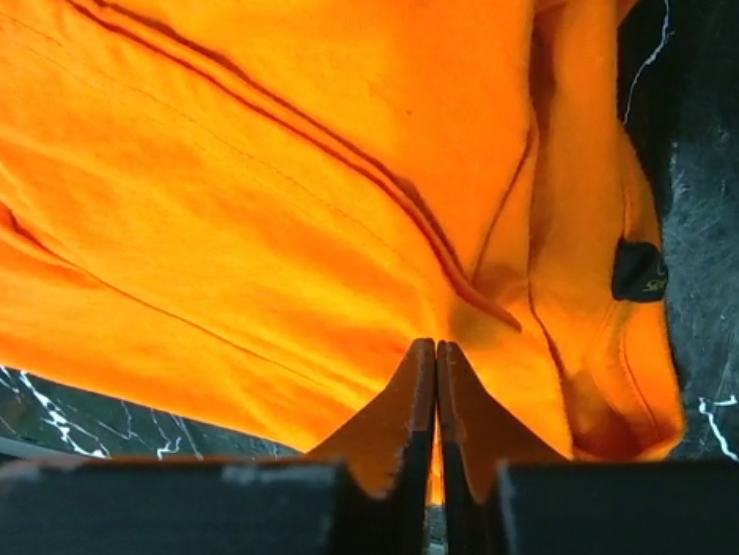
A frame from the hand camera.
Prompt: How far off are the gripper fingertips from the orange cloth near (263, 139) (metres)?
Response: 0.067 meters

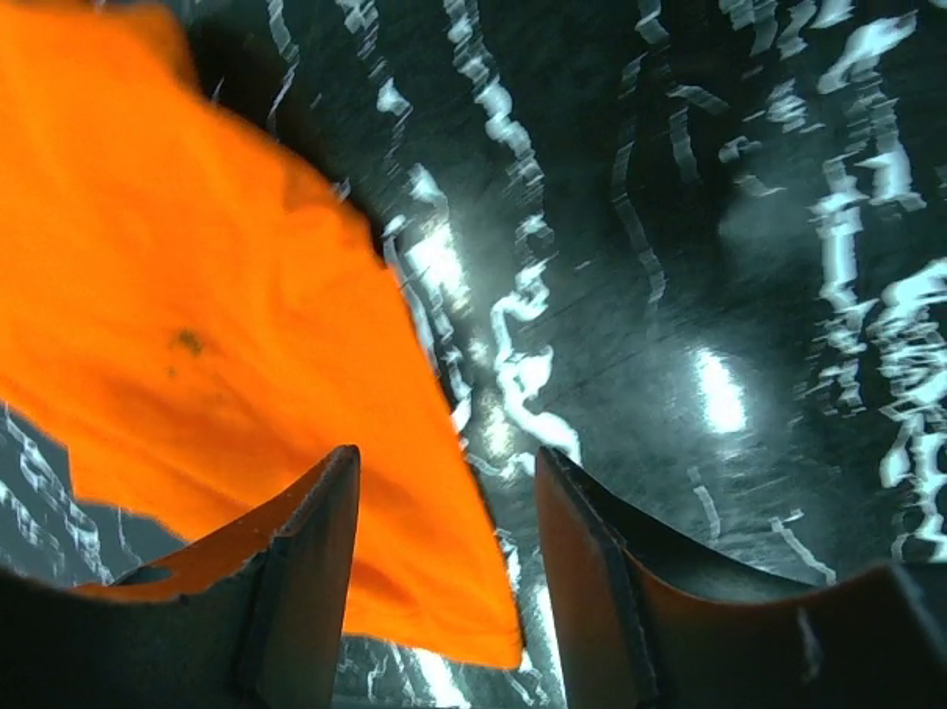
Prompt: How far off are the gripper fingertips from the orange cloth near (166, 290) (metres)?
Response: 0.183 meters

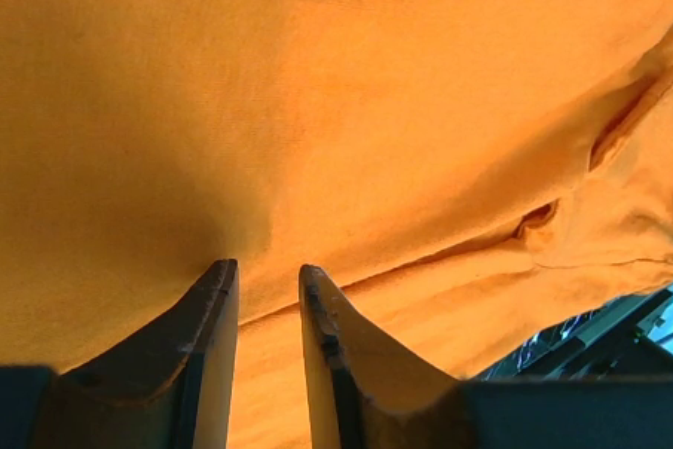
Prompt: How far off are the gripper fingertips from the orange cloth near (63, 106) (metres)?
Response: 0.069 meters

